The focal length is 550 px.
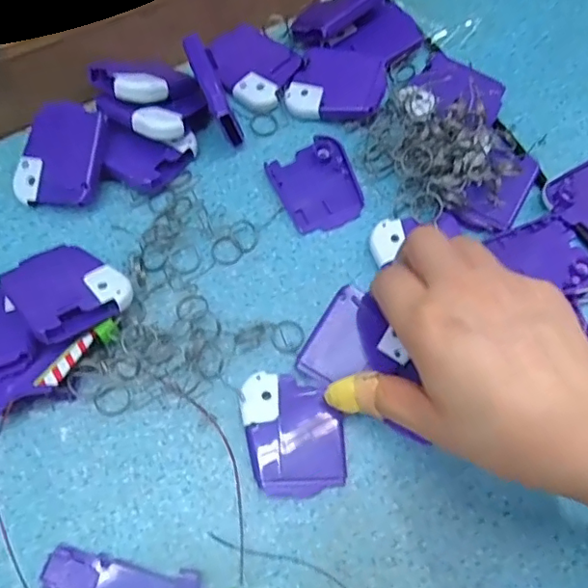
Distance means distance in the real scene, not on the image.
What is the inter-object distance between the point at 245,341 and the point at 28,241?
14.6 cm

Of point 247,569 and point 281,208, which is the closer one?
point 247,569

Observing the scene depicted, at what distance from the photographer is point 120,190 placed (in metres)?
0.343

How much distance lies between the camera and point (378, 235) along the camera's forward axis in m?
0.325

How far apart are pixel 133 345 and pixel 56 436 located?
6.0 cm

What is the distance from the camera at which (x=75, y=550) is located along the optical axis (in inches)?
10.26

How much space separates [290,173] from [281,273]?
2.77 inches

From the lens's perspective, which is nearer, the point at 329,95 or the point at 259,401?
the point at 259,401

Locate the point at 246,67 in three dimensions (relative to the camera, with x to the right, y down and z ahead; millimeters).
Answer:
(-32, -153, 372)

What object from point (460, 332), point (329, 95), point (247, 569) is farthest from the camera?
point (329, 95)

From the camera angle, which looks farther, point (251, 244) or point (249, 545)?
point (251, 244)

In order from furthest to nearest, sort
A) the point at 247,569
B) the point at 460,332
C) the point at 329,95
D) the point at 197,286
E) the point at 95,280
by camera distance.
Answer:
the point at 329,95
the point at 197,286
the point at 95,280
the point at 247,569
the point at 460,332

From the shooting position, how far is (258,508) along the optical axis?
0.274 meters

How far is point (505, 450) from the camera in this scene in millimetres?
215

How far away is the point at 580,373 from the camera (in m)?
0.220

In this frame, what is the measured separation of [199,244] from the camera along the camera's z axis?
1.079ft

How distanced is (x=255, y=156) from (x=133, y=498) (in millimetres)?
216

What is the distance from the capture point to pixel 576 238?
33.9 centimetres

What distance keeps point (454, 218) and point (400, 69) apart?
12.8 cm

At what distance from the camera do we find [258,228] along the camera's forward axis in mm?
337

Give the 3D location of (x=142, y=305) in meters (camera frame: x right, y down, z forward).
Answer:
(-0.086, 0.006, 0.313)

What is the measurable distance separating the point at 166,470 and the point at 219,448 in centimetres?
2.8

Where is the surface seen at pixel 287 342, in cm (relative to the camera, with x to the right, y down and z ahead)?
(-0.4, 2.7, 30.9)
